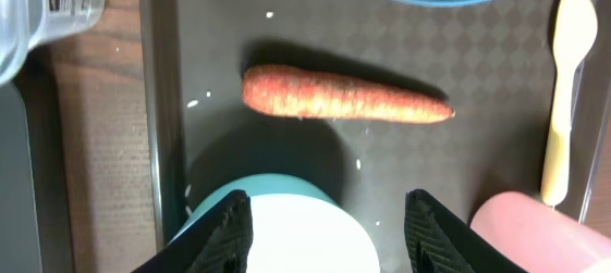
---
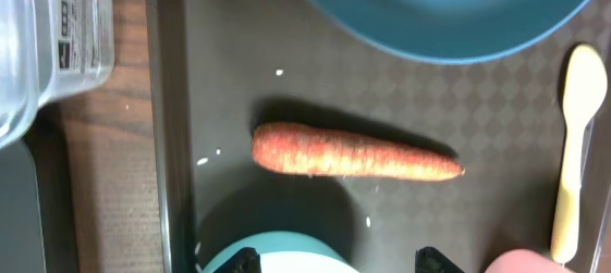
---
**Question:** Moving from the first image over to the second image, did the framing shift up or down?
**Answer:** up

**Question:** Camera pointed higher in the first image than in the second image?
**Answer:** no

